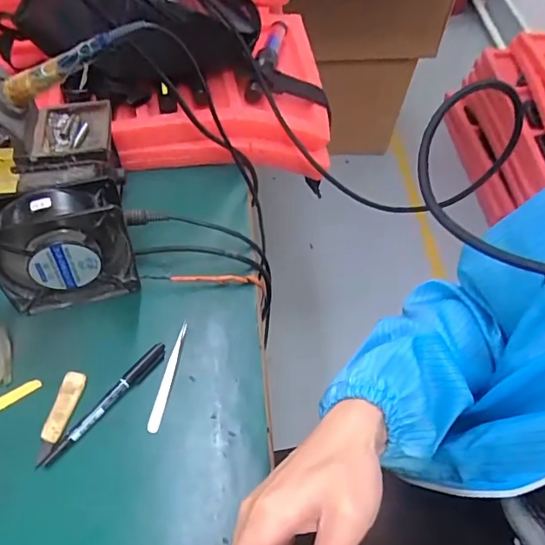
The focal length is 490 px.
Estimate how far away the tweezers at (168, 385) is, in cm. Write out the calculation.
Edges: (187, 324), (150, 433)
Physical size across the view ≈ 10.3 cm
Size in the image = √((187 - 150)² + (433 - 324)²) = 115 px
Distance from the camera = focal length × physical size / size in the image = 490 × 10.3 / 115 = 43.9 cm
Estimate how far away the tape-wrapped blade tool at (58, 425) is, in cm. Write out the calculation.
Edges: (79, 372), (37, 466)
Physical size across the view ≈ 8.8 cm
Size in the image = √((79 - 37)² + (466 - 372)²) = 103 px
Distance from the camera = focal length × physical size / size in the image = 490 × 8.8 / 103 = 41.9 cm
